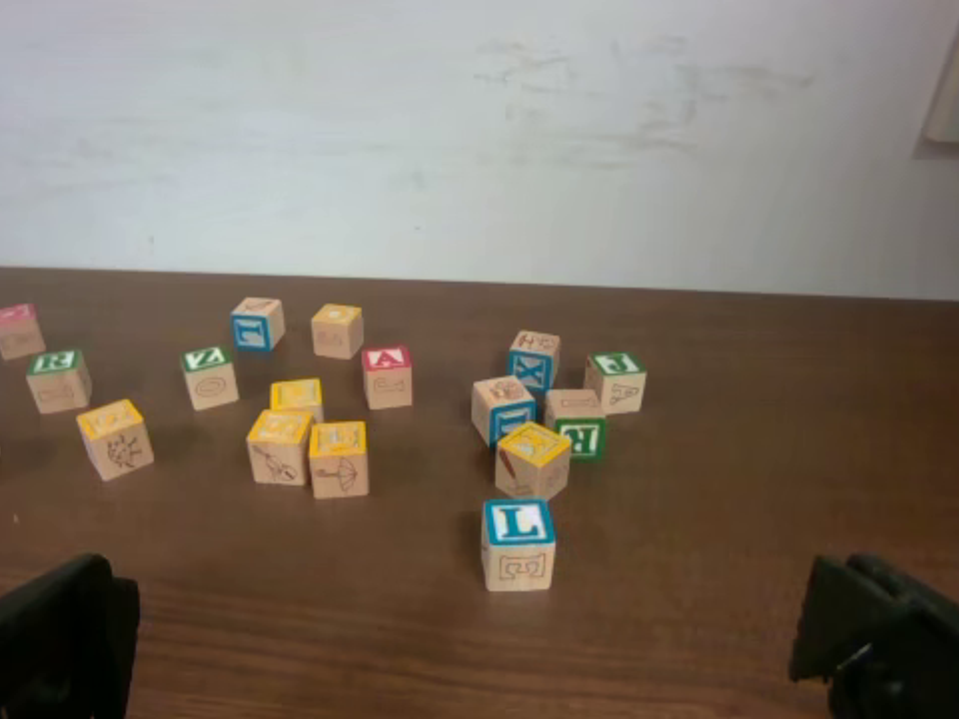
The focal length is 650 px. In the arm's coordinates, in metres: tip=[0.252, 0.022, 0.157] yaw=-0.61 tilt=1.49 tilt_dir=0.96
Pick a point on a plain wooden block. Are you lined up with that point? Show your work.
Plain wooden block: pixel (278, 432)
Going straight down, the gripper lands: below the image
Gap right in the image ≈ -0.093 m
Gap up in the image ≈ 0.233 m
Image right, in the arm's axes = (cos(yaw), sin(yaw)) = (cos(-0.61), sin(-0.61)) = (0.820, -0.573)
Image up, in the arm's axes = (-sin(yaw), cos(yaw)) = (0.573, 0.820)
Move = gap right · image right + gap up · image up = -0.093 · (0.820, -0.573) + 0.233 · (0.573, 0.820) = (0.057, 0.244) m
Target = tip + move = (0.252, 0.022) + (0.057, 0.244) = (0.309, 0.266) m
Length of the move = √(0.057² + 0.244²) = 0.251 m
Lined up (within 0.02 m)? 0.251 ≥ 0.02, so no
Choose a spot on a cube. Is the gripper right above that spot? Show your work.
Cube: pixel (336, 442)
Going straight down, the gripper lands: below the image
Gap right in the image ≈ -0.059 m
Gap up in the image ≈ 0.224 m
Image right, in the arm's axes = (cos(yaw), sin(yaw)) = (cos(-0.61), sin(-0.61)) = (0.820, -0.573)
Image up, in the arm's axes = (-sin(yaw), cos(yaw)) = (0.573, 0.820)
Move = gap right · image right + gap up · image up = -0.059 · (0.820, -0.573) + 0.224 · (0.573, 0.820) = (0.080, 0.217) m
Target = tip + move = (0.252, 0.022) + (0.080, 0.217) = (0.332, 0.239) m
Length of the move = √(0.080² + 0.217²) = 0.231 m
Lined up (within 0.02 m)? 0.231 ≥ 0.02, so no
